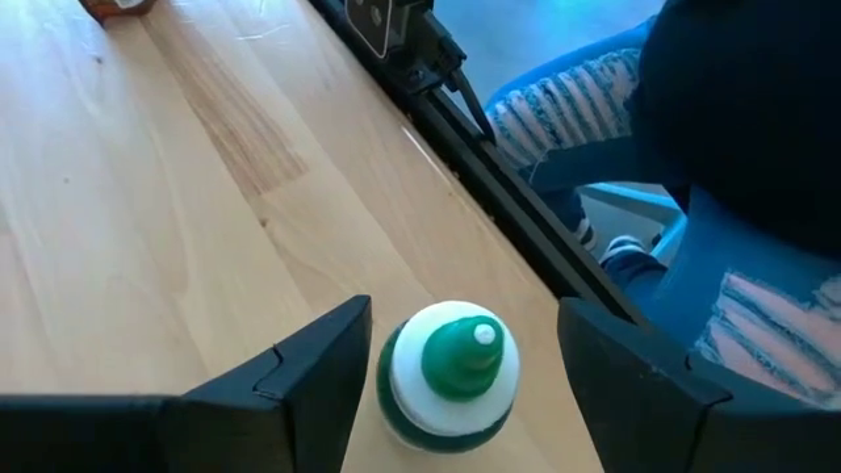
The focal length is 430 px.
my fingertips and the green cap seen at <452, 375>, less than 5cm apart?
yes

